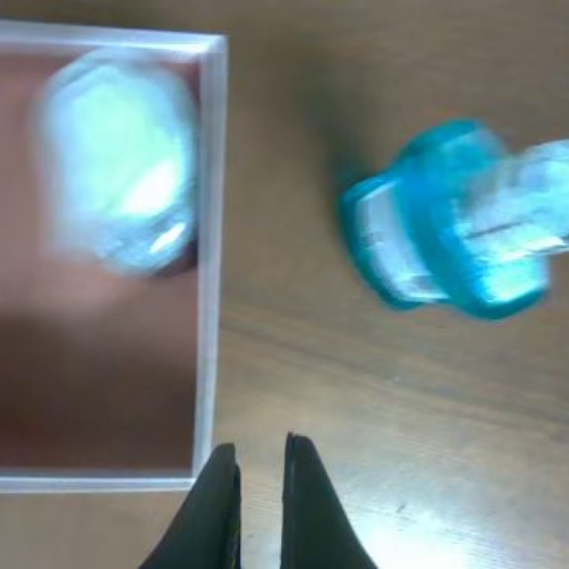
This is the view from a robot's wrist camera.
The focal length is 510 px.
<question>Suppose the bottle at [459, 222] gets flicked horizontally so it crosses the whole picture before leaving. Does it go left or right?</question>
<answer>left</answer>
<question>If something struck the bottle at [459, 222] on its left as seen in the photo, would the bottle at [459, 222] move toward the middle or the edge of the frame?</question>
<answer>the edge</answer>
